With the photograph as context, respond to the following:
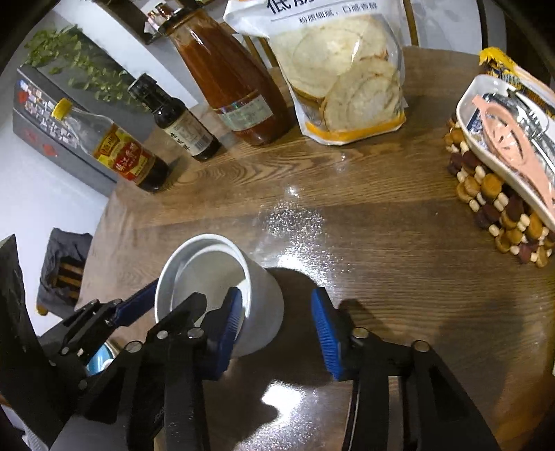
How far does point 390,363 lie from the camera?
0.06m

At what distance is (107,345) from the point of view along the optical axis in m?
0.22

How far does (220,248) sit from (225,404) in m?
0.14

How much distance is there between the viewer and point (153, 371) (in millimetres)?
61

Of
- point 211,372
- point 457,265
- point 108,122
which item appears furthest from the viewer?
point 108,122

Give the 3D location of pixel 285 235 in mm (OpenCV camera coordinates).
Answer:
(8, -2, 182)

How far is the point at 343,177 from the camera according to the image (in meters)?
0.18

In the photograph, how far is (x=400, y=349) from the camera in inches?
2.60

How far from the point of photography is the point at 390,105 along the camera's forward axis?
0.14m

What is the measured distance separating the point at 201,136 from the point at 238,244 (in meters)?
0.16

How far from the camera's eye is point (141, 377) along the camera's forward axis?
54 millimetres

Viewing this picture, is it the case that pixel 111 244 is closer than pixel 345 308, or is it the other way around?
pixel 345 308

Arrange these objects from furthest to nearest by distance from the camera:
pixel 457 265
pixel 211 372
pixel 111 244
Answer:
pixel 111 244 → pixel 457 265 → pixel 211 372

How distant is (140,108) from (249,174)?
4.217 ft

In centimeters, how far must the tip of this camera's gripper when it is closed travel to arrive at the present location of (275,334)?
3.9

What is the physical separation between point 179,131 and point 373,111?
0.22m

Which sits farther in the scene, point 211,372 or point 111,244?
point 111,244

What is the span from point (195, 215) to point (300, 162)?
0.14 m

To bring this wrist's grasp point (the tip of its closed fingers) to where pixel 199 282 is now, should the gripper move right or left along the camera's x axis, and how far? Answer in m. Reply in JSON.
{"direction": "left", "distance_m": 0.060}

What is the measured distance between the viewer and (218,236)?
127 mm

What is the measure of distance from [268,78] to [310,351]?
247 millimetres

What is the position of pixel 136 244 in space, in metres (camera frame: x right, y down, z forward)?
(-0.228, 0.011, 0.298)

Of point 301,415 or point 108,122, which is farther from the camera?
point 108,122

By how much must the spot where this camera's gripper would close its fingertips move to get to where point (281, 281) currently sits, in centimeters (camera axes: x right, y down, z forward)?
(0.3, -0.1, 3.8)

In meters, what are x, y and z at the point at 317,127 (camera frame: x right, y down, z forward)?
(0.039, -0.102, 0.177)

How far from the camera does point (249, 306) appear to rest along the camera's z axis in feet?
0.34

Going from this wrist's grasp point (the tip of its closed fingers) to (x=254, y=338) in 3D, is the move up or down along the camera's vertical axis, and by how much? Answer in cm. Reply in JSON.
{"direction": "down", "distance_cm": 2.6}
